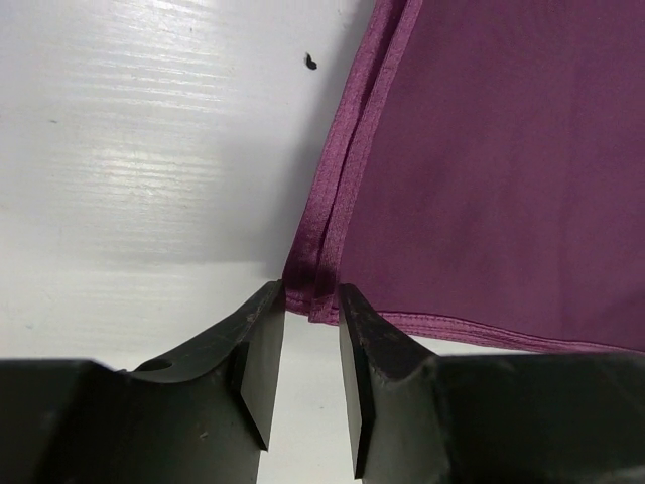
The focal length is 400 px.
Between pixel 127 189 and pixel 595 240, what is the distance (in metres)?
0.199

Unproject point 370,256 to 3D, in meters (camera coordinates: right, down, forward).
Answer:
(0.019, 0.004, 0.163)

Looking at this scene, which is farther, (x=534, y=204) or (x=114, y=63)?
(x=534, y=204)

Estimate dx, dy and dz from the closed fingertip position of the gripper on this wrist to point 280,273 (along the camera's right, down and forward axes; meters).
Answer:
(-0.013, -0.005, 0.019)

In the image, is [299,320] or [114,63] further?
[299,320]

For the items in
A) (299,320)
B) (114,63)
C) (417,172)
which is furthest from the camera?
(299,320)

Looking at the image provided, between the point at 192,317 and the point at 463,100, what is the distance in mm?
140

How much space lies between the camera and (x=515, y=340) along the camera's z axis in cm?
20.1

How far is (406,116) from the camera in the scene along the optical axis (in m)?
0.138

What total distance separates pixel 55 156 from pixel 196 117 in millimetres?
50

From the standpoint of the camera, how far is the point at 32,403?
1.28 inches

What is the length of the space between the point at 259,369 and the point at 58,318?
118 mm

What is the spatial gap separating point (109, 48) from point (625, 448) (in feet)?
0.487

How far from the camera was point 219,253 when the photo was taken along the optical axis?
0.160 m

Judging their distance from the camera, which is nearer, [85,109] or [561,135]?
[85,109]

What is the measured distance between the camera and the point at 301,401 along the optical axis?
20.8 centimetres

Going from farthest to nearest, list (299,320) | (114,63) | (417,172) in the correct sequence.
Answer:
(299,320) > (417,172) > (114,63)

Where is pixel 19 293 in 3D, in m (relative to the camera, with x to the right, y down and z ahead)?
(-0.124, 0.019, 0.158)

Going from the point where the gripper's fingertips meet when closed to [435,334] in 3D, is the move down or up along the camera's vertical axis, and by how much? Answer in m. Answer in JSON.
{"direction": "down", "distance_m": 0.025}

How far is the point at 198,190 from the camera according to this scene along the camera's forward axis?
0.478 feet

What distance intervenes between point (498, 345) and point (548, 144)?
0.103m

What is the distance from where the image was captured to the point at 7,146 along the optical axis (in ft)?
0.428

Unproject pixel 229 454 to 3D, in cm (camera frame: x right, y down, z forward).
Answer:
(-1.8, 3.8, 7.1)

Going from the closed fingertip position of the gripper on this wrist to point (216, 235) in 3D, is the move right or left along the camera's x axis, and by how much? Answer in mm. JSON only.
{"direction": "left", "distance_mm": 37}

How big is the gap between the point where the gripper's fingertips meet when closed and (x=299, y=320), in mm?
37

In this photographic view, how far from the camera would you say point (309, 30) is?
0.407ft

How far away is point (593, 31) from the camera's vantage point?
0.432ft
